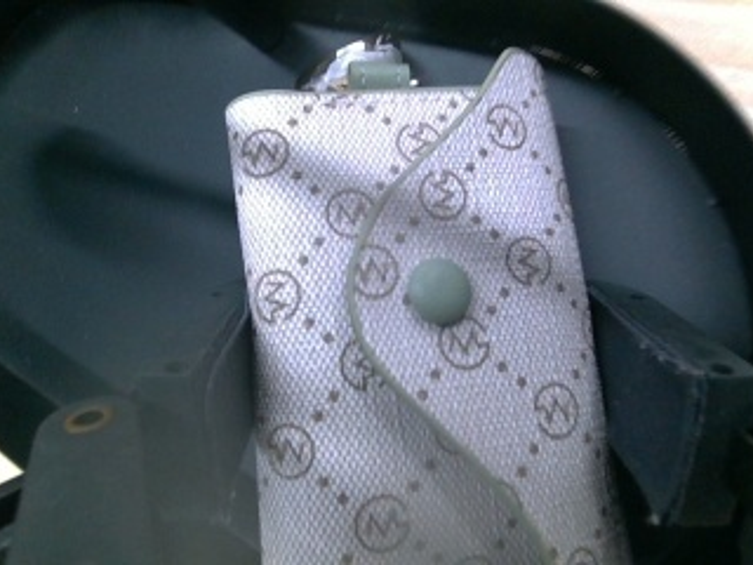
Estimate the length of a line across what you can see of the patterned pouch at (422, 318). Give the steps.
Actual size ≈ 5.5 cm
Edge pixels: (255, 332), (586, 305)
Size in pixels = √((586 - 255)² + (332 - 305)²) = 332 px
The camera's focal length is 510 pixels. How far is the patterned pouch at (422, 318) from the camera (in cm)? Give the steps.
Distance from the camera = focal length · actual size / size in pixels = 510 · 5.5 / 332 = 8.4 cm
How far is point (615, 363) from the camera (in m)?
0.08
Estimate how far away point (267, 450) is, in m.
0.08
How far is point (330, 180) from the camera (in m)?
0.08
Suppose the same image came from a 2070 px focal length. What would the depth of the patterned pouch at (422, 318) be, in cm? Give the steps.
Distance from the camera = focal length · actual size / size in pixels = 2070 · 5.5 / 332 = 34.3 cm
